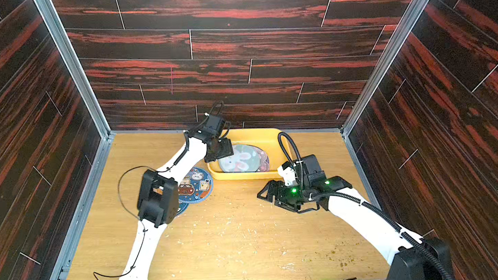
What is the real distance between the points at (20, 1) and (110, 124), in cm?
57.5
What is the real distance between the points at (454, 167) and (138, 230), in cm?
87.2
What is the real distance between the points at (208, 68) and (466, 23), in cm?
75.3
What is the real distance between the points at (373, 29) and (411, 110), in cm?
30.8
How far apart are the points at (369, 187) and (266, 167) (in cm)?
45.0
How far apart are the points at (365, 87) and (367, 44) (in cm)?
19.3
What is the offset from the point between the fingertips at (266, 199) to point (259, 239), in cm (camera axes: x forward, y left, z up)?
4.4, 1.7, -14.9
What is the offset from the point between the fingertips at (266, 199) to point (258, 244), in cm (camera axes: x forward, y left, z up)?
3.6, 2.2, -16.2
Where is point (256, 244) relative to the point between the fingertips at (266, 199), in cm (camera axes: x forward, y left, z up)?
3.3, 2.8, -16.2
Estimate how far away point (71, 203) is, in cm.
98.0
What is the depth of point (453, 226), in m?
0.698
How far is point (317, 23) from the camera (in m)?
0.849
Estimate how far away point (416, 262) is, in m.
0.412
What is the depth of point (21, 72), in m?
0.723
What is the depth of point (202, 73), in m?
0.984
